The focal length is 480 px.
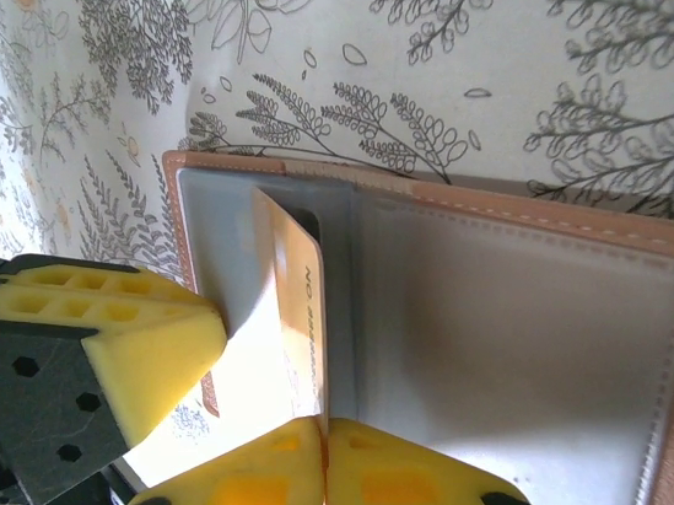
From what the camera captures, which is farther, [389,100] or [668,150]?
[389,100]

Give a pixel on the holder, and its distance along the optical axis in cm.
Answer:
(512,321), 8.9 cm

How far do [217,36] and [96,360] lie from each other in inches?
3.59

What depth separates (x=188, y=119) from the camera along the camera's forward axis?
0.498ft

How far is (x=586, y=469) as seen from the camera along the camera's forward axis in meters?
0.087

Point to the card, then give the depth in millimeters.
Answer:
(297, 297), 107 millimeters

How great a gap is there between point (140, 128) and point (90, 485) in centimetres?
35.2

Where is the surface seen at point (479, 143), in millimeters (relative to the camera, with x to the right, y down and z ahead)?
(26, -20, 87)

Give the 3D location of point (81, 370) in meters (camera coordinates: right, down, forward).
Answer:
(-0.064, 0.030, 0.117)

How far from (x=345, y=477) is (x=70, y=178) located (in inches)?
9.52

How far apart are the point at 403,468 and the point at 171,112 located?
134 millimetres

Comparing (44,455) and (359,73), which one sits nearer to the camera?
(359,73)

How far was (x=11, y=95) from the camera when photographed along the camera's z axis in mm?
281

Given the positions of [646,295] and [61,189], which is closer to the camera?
[646,295]

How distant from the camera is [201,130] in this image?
148 mm

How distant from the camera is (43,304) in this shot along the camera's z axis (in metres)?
0.129

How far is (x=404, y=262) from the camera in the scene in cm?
10.4

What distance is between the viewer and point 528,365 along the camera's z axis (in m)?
0.089

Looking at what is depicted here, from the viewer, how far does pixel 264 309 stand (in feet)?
0.450
